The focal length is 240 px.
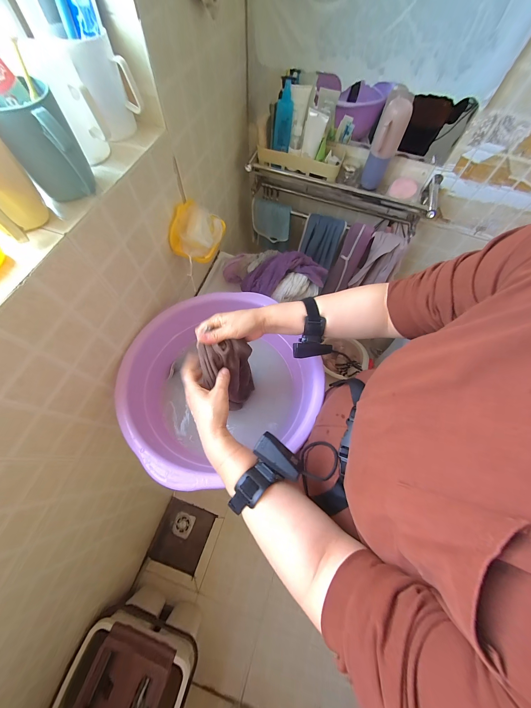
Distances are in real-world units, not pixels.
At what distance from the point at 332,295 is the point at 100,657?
3.814ft

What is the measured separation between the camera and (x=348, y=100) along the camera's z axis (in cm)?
95.7

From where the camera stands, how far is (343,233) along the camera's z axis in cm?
84.4

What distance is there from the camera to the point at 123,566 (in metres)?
0.954

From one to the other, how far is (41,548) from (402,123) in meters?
1.224

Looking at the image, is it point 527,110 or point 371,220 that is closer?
point 527,110

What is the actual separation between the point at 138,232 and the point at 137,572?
1258 mm

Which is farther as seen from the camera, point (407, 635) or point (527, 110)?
point (527, 110)

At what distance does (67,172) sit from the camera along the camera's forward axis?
1.088 ft

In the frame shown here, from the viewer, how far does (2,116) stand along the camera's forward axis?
0.899 feet

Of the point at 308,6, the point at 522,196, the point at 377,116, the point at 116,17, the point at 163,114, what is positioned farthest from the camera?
the point at 377,116

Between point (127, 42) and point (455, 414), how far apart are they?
66.0 cm

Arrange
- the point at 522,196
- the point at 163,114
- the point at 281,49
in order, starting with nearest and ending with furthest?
the point at 163,114 < the point at 281,49 < the point at 522,196

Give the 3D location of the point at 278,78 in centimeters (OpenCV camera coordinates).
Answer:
(3.6, -74.1, 65.8)

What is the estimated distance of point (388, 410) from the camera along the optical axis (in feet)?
0.930

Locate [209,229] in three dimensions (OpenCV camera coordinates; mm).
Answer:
(-133, -295, 581)

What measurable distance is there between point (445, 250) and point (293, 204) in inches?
23.58

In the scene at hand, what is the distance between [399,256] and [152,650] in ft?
4.855

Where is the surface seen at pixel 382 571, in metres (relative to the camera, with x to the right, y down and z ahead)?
(0.107, 0.197, 0.222)

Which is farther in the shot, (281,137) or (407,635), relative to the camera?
(281,137)

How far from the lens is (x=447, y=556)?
0.156 meters

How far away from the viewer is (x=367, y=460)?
275 mm

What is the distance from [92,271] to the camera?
0.396 metres
